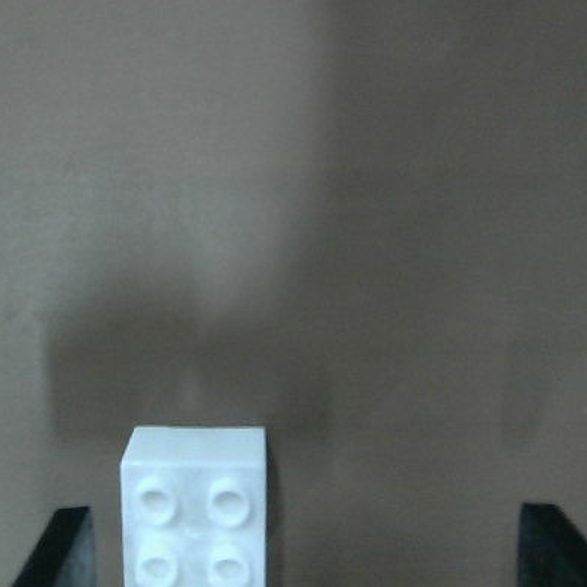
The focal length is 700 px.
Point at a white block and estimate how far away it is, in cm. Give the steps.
Position in the image: (193, 482)
Opposite edges: (122, 510), (265, 510)
Apparent size = 265 - 122 = 143 px
Actual size: about 3.2 cm
Depth = focal length * actual size / apparent size = 700 * 3.2 / 143 = 15.7 cm
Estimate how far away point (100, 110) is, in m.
0.158
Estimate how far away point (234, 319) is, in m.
0.167
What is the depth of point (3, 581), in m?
0.180
